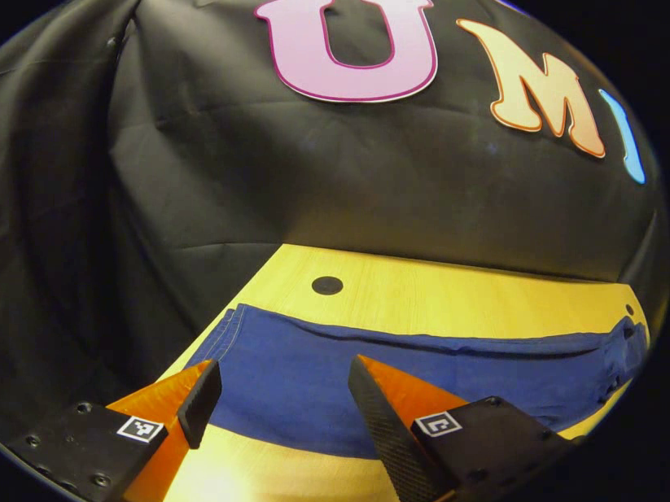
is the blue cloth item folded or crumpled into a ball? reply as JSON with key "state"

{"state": "folded"}

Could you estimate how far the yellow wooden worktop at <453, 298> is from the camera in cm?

40.5 cm.

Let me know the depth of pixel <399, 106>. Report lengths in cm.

34.5 cm.

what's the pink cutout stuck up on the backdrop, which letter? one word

U

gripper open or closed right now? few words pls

open, jaws apart

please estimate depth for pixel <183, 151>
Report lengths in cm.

44.8 cm.

